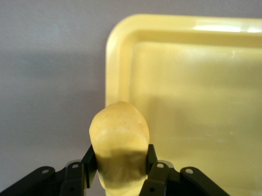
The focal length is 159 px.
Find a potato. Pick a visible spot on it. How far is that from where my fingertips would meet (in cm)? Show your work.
Where the fingertips would meet: at (122, 159), depth ≈ 16.4 cm
Potato: at (119, 142), depth ≈ 12.4 cm
Forward = object depth - fingertip depth = 12.4 - 16.4 = -4.0 cm
Right of the fingertips ≈ 0.0 cm
Down from the fingertips ≈ -2.8 cm
Total distance = √(forward² + right² + down²) = √((-4.0)² + 0.0² + (-2.8)²) = 4.9 cm
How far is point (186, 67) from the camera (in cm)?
19.9
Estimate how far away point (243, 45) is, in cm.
18.3
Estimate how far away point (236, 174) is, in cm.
23.3
